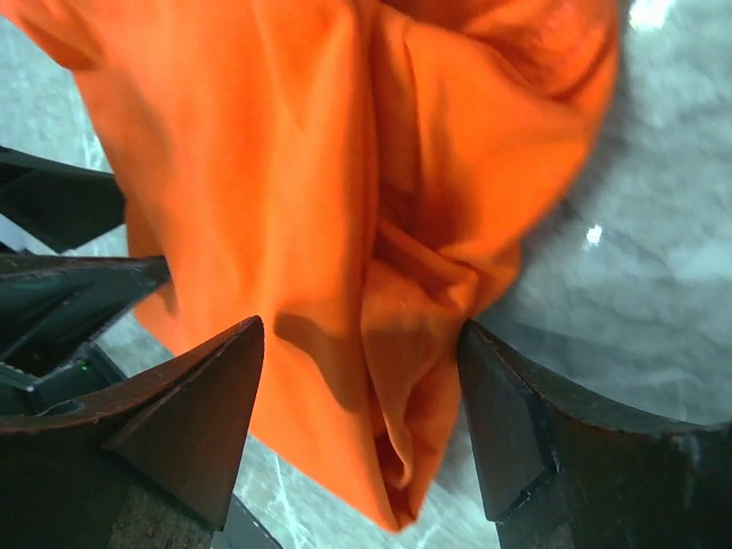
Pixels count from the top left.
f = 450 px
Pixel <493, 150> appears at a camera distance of 0.11m.
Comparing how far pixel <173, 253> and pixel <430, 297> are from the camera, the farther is pixel <173, 253>.
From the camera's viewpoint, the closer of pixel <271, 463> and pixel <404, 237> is pixel <404, 237>.
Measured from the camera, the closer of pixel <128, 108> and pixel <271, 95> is pixel <271, 95>.
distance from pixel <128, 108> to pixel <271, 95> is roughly 0.10m
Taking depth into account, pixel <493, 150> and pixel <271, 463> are 0.26m apart.
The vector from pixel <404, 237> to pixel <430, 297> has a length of 0.02m.
